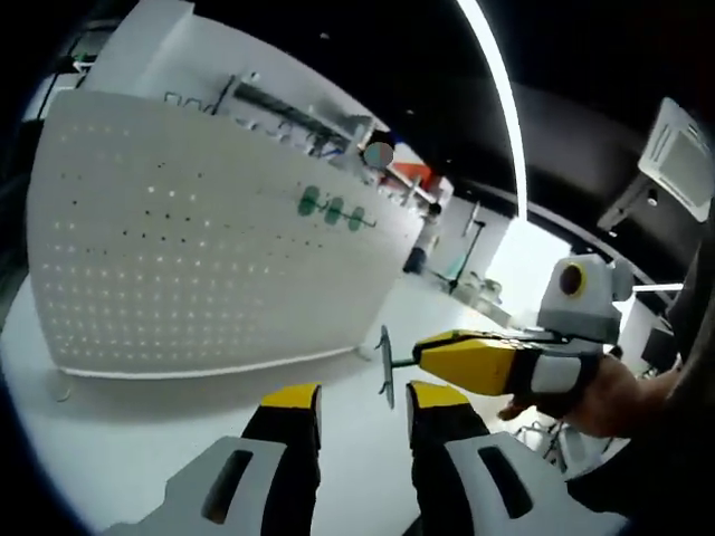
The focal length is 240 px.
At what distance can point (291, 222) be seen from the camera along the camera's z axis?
0.313 metres

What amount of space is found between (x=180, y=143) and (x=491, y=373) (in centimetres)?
31.4

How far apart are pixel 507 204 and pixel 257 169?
5816 millimetres

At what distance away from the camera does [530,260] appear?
14.314 ft

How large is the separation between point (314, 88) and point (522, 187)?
3485 mm

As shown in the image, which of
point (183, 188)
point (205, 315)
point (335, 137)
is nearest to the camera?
point (183, 188)

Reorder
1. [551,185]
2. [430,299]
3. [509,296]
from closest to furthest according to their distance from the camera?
[430,299], [551,185], [509,296]

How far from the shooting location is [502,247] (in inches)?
187.46

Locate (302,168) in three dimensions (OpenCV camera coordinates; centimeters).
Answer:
(-7.6, -13.6, 28.1)

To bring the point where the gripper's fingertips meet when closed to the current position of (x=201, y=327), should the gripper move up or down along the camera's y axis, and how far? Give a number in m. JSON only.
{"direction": "down", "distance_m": 0.029}

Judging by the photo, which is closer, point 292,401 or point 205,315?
point 292,401

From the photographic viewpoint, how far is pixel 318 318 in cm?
45.3

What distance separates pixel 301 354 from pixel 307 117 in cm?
245.6

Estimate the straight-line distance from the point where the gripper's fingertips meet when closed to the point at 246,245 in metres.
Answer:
0.230

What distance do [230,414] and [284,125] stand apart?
2861 mm

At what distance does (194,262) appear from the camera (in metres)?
0.239

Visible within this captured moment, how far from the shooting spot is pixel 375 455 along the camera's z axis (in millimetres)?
310

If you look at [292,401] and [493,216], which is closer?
[292,401]

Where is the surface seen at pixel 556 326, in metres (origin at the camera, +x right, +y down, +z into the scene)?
(0.155, 0.042, 0.136)

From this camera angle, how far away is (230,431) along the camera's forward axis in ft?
0.799

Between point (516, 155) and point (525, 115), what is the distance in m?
0.637

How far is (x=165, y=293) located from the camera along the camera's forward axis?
222 mm

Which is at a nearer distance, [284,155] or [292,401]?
[292,401]

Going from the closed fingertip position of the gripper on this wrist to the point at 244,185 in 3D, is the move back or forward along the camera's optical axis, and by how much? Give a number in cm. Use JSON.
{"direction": "forward", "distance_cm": 11.7}

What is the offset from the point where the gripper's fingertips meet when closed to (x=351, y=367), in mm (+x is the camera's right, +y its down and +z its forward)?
(-19, 173, 403)

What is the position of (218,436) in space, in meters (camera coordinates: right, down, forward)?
(-0.196, 0.225, 0.225)

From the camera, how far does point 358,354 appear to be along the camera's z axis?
23.30 inches
